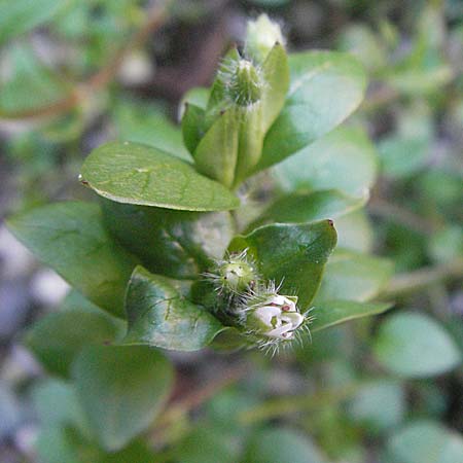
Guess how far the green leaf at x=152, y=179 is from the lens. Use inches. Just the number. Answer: 3.2
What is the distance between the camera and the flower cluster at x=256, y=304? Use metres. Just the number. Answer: 0.082
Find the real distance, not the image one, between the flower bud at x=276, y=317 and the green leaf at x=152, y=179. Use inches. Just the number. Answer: 0.7
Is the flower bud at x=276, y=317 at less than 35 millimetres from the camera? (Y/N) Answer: N.
